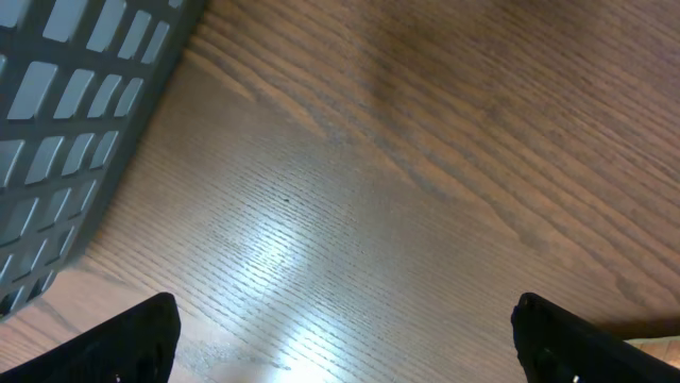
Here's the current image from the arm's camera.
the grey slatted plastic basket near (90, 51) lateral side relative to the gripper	Left.
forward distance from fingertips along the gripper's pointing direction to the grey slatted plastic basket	4 in.
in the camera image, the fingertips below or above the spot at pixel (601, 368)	Above.
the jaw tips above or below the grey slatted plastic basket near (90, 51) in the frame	Below.
